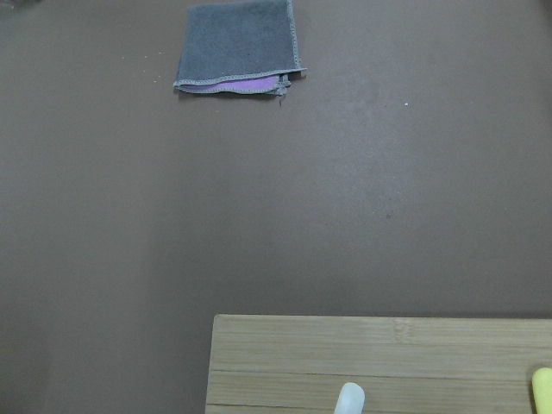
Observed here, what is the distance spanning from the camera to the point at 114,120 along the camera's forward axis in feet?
1.385

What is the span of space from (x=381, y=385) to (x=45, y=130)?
40.8 cm

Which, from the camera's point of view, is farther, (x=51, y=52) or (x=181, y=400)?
(x=51, y=52)

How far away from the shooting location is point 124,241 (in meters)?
0.365

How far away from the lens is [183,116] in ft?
1.364

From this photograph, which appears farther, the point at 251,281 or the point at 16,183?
the point at 16,183

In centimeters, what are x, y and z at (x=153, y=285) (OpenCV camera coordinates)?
(-10.7, 6.9, 34.6)

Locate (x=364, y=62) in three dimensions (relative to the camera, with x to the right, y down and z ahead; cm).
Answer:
(9.3, -15.2, 42.3)

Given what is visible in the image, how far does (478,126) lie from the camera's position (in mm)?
380

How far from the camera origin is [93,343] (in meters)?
0.330

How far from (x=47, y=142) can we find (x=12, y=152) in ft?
0.126

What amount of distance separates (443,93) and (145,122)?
12.05 inches

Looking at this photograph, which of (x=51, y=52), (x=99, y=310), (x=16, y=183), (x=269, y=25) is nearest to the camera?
(x=99, y=310)

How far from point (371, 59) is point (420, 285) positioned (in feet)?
0.797

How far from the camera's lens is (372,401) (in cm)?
28.0

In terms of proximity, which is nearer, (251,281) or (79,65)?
(251,281)

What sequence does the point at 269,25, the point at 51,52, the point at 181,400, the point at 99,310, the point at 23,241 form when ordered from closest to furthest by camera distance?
the point at 181,400, the point at 99,310, the point at 23,241, the point at 269,25, the point at 51,52

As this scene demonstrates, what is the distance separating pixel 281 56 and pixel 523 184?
0.874 ft

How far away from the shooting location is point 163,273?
349 millimetres

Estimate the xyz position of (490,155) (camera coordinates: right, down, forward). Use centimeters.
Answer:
(19.6, -4.6, 36.7)

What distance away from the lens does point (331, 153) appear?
383 millimetres

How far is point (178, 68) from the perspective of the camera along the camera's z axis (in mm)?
429

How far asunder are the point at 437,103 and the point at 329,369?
0.272 meters
